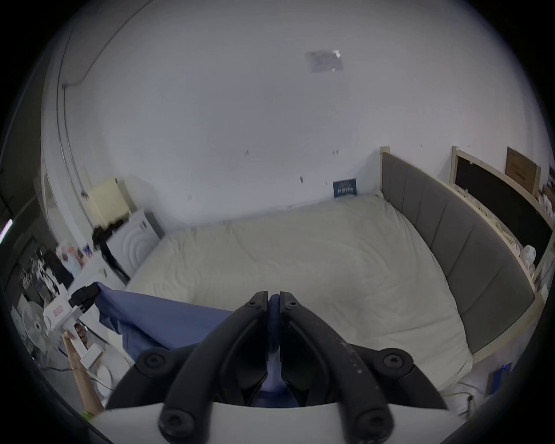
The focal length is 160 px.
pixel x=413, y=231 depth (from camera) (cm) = 61.4
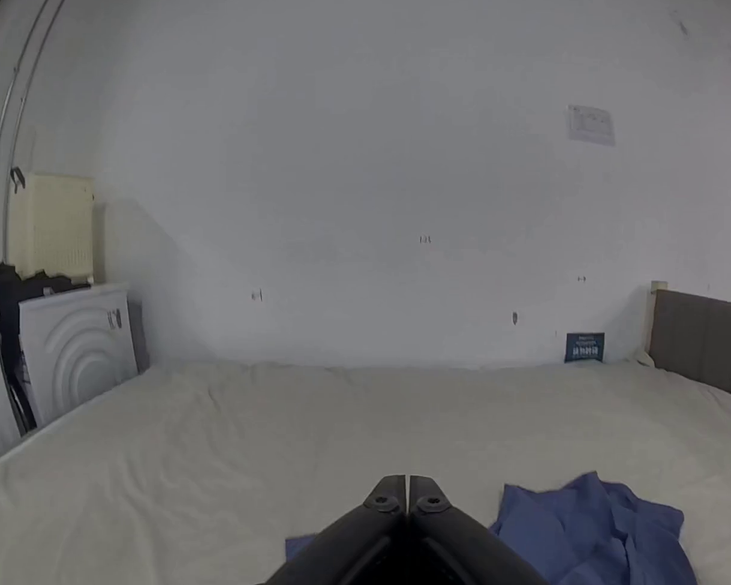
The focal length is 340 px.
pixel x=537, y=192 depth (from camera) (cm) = 113.4
